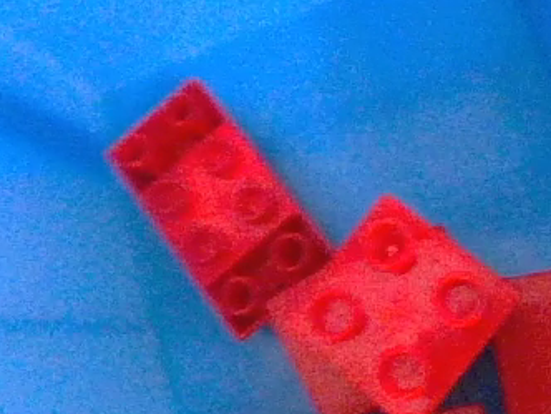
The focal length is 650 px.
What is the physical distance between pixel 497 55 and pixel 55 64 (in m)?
0.121

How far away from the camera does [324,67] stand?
18.7 cm

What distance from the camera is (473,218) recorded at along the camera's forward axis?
0.544 ft

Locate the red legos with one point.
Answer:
(387, 315)

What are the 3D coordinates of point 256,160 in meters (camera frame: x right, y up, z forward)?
(-0.004, 0.012, 0.169)

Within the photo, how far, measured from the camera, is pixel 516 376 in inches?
4.86

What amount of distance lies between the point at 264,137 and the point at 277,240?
0.040 m

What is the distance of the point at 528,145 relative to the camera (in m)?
0.165

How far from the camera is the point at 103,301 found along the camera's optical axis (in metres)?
0.183

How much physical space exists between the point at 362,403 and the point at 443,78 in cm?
9.1

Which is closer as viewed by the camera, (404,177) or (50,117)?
(404,177)

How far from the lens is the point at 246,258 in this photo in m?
0.162

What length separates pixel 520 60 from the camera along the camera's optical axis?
17.0 centimetres

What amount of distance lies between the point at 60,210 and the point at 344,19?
0.096m

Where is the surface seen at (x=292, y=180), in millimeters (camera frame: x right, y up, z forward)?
(5, 7, 183)

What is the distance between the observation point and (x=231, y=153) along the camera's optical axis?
6.72 inches
